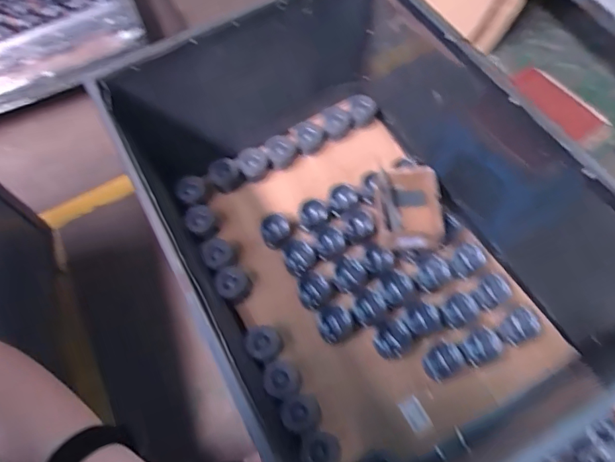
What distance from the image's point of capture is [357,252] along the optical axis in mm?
1273

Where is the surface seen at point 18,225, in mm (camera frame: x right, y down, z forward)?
(-805, -16, 1294)

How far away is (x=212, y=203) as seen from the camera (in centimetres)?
137.1

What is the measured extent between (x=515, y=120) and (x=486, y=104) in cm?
9.2

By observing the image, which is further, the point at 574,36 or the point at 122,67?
the point at 574,36

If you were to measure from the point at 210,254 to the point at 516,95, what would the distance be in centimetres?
84.0

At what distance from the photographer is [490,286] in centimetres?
117.3

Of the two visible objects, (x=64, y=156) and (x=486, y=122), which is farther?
(x=64, y=156)

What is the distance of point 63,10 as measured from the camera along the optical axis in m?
1.737

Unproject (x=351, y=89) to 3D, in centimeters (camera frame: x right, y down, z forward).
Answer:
(14.5, -46.5, 151.4)

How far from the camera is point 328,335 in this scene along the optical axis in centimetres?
116.0

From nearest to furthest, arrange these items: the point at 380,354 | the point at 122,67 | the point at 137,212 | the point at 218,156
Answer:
the point at 122,67, the point at 380,354, the point at 218,156, the point at 137,212

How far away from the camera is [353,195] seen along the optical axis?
133.9cm

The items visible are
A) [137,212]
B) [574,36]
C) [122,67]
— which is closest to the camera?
[122,67]

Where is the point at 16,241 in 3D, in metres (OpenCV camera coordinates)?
(-0.796, 0.029, 1.272)

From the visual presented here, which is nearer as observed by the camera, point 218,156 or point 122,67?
point 122,67

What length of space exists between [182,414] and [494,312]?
3.107 ft

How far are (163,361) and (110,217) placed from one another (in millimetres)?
552

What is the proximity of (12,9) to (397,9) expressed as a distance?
4.704 ft

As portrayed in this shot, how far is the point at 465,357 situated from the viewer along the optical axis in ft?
3.757

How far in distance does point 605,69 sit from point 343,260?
1.505 m

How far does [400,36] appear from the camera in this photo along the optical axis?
1352 millimetres

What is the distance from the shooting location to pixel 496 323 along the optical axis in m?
1.169
